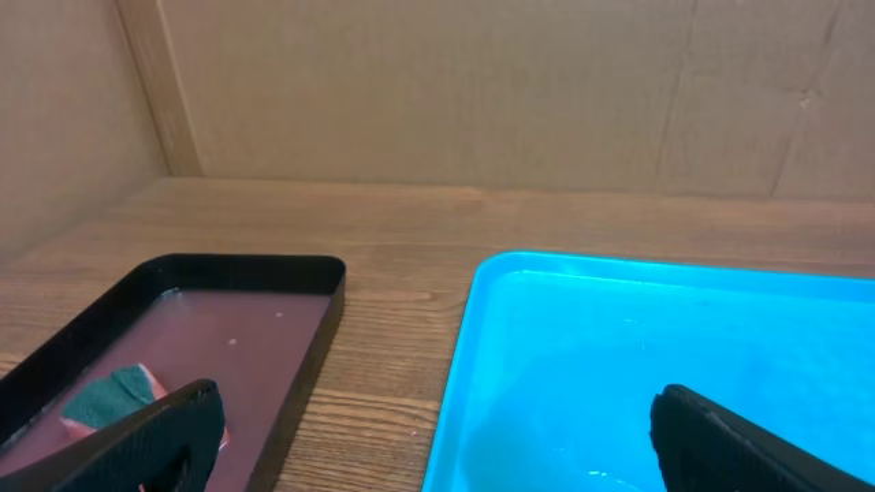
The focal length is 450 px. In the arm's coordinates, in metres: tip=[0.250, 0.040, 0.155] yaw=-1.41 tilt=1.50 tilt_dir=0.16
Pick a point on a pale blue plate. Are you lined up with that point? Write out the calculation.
Pale blue plate: pixel (591, 330)
Where the gripper would land if lowered straight down: below the image
Offset right in the image ≈ 0.120 m
Offset up in the image ≈ 0.208 m
Image right, in the arm's axes = (cos(yaw), sin(yaw)) = (cos(-1.41), sin(-1.41)) = (0.160, -0.987)
Image up, in the arm's axes = (-sin(yaw), cos(yaw)) = (0.987, 0.160)
Move = offset right × image right + offset up × image up = 0.120 × (0.160, -0.987) + 0.208 × (0.987, 0.160) = (0.224, -0.085) m
Target = tip + move = (0.250, 0.040) + (0.224, -0.085) = (0.474, -0.045) m
Distance to move = √(0.224² + (-0.085)²) = 0.240 m
Lined up (within 0.02 m)? 0.240 ≥ 0.02, so no
